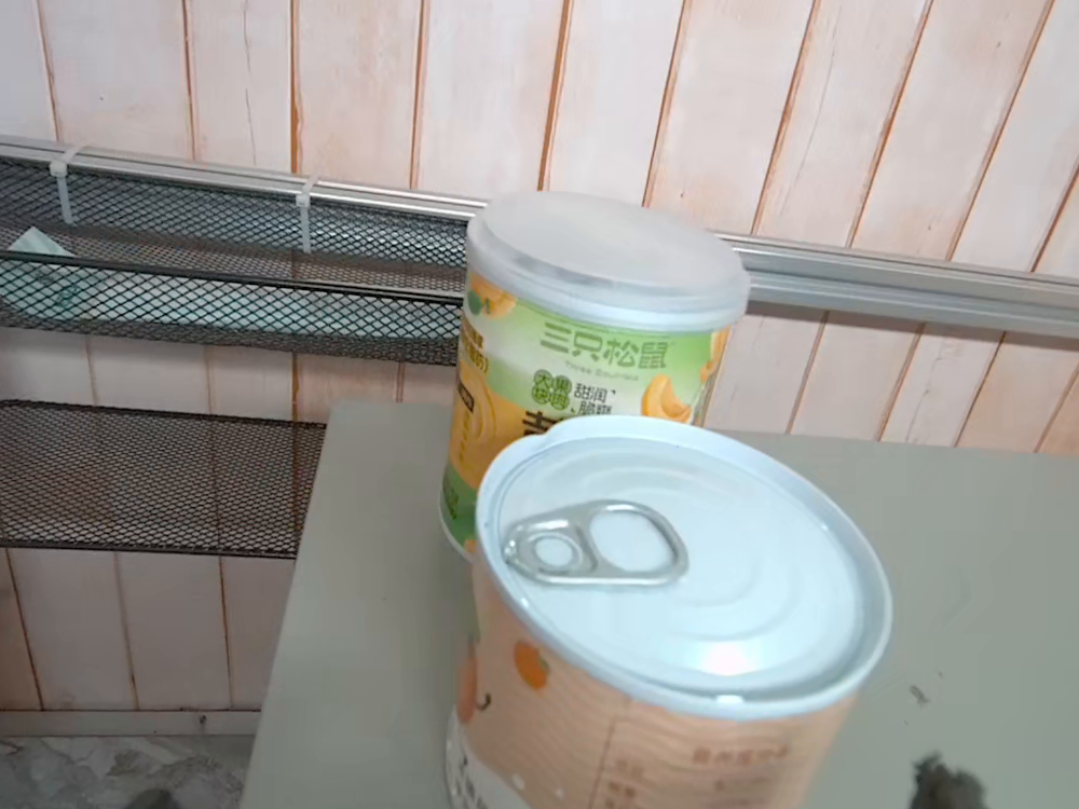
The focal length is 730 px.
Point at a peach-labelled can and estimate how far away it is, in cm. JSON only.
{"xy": [682, 588], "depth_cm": 12.5}
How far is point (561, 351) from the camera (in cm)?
16.8
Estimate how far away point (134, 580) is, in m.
0.512
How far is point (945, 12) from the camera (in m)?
0.417
